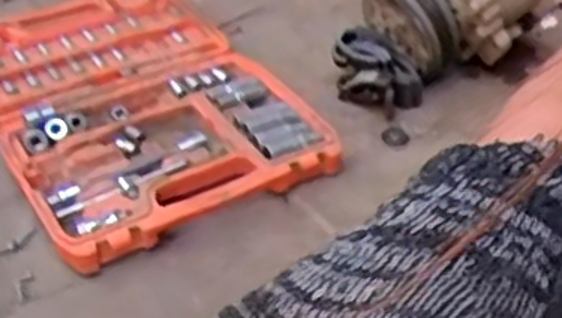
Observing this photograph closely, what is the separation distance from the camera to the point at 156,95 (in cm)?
80.8

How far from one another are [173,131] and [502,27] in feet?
1.072

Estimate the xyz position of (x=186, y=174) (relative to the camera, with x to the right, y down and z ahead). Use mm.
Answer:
(-76, 13, 717)

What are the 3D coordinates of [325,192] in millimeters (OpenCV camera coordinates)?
(36, 27, 707)

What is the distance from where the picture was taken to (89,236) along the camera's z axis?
65.7 cm

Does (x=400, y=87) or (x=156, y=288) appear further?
(x=400, y=87)

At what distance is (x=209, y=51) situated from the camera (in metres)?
0.863

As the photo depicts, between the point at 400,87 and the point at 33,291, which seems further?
the point at 400,87

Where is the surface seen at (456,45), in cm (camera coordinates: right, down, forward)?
(17.2, -11.1, 86.5)

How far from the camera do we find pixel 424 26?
79.7 cm

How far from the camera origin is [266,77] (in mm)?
821

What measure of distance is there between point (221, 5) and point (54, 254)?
435mm

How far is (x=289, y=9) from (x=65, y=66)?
273mm

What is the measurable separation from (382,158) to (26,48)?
39.1 cm

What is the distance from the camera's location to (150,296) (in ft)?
2.101

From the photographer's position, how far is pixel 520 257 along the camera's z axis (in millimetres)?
170

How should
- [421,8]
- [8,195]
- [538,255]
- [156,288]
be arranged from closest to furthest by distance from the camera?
[538,255], [156,288], [8,195], [421,8]

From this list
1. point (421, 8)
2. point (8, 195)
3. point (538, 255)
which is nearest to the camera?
point (538, 255)

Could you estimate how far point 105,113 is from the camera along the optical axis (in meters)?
0.784

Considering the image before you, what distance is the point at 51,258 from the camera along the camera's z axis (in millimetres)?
674

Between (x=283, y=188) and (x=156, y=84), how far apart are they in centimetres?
18.7

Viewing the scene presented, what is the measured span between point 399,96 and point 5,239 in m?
0.356

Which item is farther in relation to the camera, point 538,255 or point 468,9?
point 468,9
